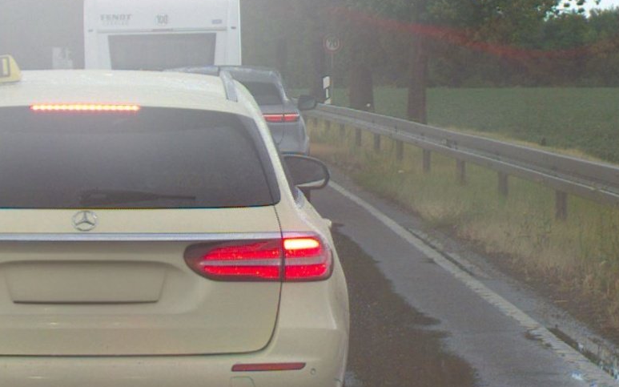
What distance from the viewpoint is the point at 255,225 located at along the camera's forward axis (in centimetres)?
880

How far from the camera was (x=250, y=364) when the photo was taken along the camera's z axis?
8765mm

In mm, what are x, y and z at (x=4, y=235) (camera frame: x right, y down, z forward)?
(-971, 131, 8729)

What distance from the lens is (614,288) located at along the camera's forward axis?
1776cm

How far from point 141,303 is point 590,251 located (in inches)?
456

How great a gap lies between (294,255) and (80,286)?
0.70m

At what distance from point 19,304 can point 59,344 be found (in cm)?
22

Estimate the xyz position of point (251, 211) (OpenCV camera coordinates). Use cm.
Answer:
(-19, 6, 873)

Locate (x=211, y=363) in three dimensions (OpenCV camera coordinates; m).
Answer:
(-0.31, 0.54, 8.74)

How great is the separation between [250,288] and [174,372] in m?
0.36

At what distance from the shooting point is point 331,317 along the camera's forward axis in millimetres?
8794

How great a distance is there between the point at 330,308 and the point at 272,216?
36 centimetres

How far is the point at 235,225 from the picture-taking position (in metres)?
8.78

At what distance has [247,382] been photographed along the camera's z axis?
27.7ft

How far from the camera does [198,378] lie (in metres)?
8.65

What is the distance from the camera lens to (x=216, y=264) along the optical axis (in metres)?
8.75

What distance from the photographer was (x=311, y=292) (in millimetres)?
8783

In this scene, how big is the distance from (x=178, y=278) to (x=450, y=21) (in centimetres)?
6219
